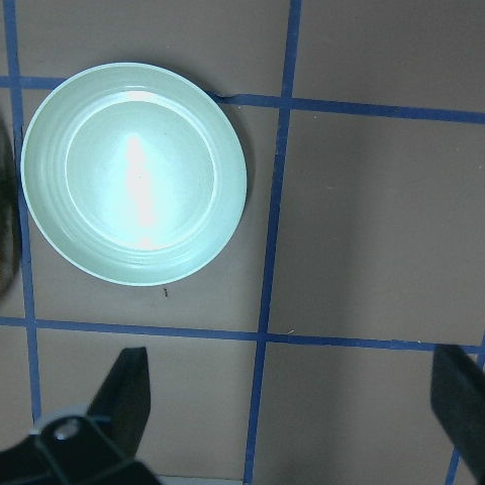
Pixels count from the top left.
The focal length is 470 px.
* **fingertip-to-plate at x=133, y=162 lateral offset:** 12.8 centimeters left
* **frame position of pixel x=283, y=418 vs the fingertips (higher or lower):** lower
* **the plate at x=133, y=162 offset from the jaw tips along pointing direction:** 28.3 centimeters
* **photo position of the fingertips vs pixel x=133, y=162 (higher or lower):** lower
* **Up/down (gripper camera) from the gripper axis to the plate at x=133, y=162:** up
